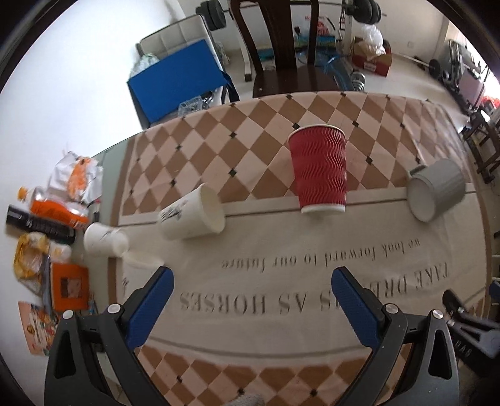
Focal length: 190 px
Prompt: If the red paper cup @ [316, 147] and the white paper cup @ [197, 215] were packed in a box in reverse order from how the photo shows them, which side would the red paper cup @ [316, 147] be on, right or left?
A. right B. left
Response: B.

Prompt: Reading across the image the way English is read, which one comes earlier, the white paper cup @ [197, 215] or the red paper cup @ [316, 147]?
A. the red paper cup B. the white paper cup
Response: B.

